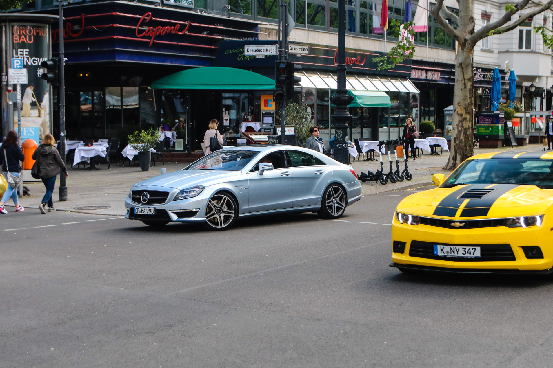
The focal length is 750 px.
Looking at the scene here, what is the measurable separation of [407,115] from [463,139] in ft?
51.1

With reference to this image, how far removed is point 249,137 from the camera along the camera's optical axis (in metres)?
27.3

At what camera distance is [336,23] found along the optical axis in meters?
36.0

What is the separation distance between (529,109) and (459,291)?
160 feet

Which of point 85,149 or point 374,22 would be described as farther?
point 374,22

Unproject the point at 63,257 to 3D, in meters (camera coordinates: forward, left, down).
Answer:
(10.12, 2.83, 0.98)

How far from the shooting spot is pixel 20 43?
69.2 feet

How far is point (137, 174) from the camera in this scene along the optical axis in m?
23.7

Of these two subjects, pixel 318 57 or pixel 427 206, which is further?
pixel 318 57

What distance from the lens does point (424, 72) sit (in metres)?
41.8

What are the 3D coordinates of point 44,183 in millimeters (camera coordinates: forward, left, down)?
(15615, 4773, -9)

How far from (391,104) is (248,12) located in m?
10.2

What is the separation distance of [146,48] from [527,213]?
2080 centimetres

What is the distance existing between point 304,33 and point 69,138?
1129 cm

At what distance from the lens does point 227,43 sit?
28.6m

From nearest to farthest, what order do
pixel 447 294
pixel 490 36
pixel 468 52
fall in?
pixel 447 294 < pixel 468 52 < pixel 490 36

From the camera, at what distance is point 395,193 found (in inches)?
768

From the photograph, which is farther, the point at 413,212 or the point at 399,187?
the point at 399,187

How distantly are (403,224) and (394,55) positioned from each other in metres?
19.5

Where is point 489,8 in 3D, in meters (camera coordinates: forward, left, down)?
(47.66, -13.58, -11.20)

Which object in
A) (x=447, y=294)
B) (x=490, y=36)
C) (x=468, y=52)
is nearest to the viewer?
(x=447, y=294)

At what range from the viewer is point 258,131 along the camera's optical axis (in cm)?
3011

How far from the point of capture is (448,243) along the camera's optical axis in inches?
301
